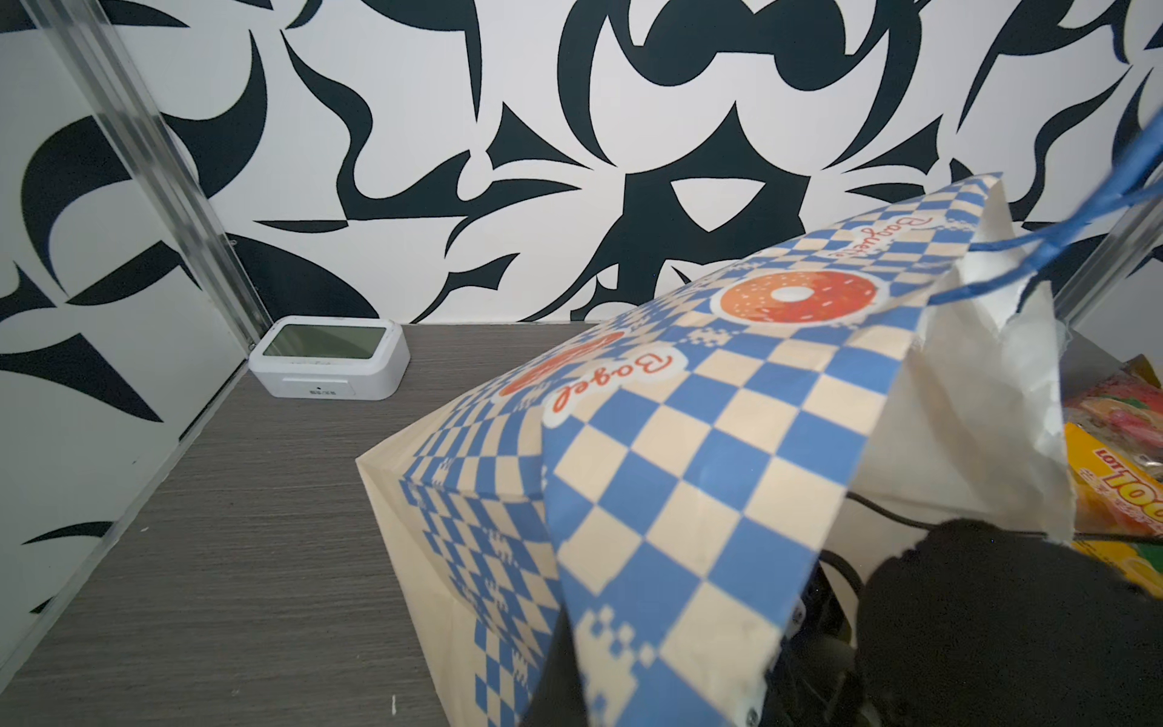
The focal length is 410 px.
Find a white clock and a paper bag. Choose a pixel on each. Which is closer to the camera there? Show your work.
White clock: pixel (317, 357), depth ≈ 41.2 cm
Paper bag: pixel (627, 483), depth ≈ 6.9 cm
Compare the depths: 6.9 < 41.2
Closer to the camera: paper bag
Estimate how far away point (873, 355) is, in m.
0.07
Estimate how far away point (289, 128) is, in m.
0.42
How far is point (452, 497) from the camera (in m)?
0.11
